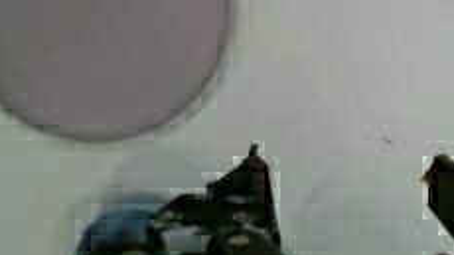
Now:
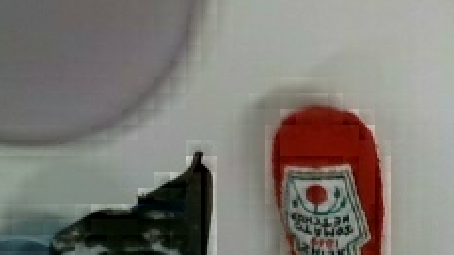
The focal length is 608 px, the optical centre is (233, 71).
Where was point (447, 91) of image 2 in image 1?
[354, 65]
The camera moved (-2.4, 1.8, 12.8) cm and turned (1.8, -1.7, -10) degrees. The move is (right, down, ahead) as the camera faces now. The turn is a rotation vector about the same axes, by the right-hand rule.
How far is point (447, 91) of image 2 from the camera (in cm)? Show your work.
Match in image 1: (354, 65)
Lens distortion: small
With the camera's turn undone = (354, 65) rotated by (-1.8, 1.7, 10) degrees = (370, 107)
Disparity in x = 370 - 447 = -77 px
Pixels from centre = 370 - 233 = 137 px
Depth = (focal length * move right - pixels from centre * move ahead) / disparity = (608 * (-2.4) - 137 * 12.8) / (-77) = (-1459.2 - 1753.6) / (-77) = -3212.8 / (-77) = 41.7 cm
